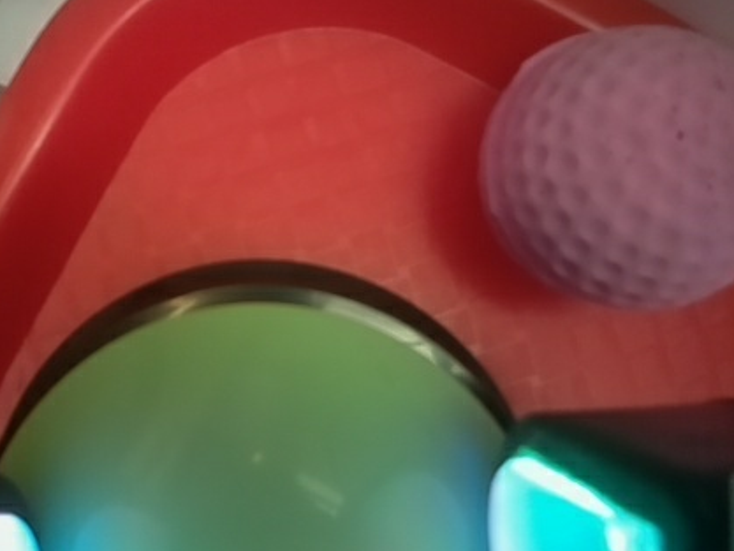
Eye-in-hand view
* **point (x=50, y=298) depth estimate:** 9.0 cm
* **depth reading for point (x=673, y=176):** 7.0 cm
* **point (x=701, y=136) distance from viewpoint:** 7.0 cm
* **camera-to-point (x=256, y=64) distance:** 10.0 cm
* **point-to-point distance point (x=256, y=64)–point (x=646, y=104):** 6.1 cm
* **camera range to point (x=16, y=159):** 7.8 cm
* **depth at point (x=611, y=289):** 7.9 cm
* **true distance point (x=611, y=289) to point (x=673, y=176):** 1.6 cm
